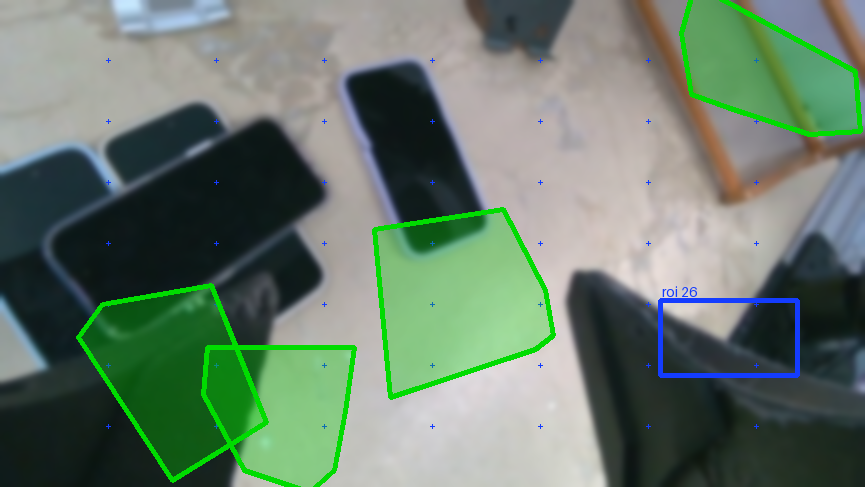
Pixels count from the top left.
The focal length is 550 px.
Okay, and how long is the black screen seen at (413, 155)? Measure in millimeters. around 152 millimetres
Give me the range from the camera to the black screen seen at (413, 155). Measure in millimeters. around 415 millimetres
